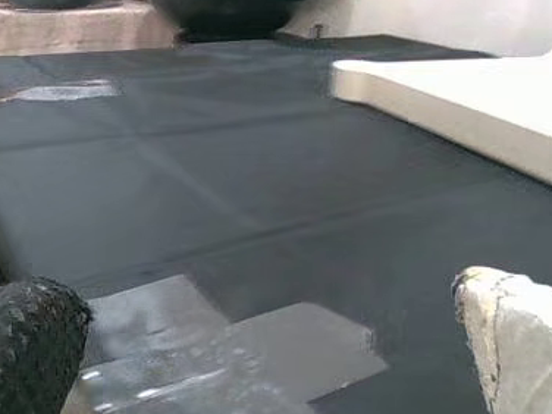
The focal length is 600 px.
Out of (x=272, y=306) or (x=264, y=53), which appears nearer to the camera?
(x=272, y=306)

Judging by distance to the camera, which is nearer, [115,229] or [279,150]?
[115,229]

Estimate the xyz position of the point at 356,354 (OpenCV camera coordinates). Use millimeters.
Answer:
(33, 61, 249)

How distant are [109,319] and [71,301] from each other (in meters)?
0.173

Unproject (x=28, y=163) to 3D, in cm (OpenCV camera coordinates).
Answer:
(-17.4, -3.1, 40.9)

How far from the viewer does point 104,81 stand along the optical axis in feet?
1.971

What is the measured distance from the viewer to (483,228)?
14.92 inches

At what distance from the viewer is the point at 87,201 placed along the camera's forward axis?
1.194 ft

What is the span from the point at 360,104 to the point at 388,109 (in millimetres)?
41

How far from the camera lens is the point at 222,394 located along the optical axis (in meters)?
0.221

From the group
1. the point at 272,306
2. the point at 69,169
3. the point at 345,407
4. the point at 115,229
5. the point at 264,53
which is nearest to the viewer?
the point at 345,407

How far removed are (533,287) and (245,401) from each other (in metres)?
0.151

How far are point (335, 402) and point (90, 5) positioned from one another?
118.3cm

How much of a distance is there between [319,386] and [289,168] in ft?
0.781

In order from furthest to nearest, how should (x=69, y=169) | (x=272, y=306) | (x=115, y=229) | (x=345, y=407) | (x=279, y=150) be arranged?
(x=279, y=150)
(x=69, y=169)
(x=115, y=229)
(x=272, y=306)
(x=345, y=407)

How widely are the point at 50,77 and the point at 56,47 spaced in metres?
0.607

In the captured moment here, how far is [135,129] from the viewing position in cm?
49.0

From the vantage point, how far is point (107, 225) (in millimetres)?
338

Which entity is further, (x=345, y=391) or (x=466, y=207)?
(x=466, y=207)

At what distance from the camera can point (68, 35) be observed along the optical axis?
116.7cm

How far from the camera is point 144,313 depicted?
0.866 ft

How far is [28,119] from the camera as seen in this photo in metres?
0.488

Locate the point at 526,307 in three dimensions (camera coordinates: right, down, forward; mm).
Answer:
(34, 14, 83)
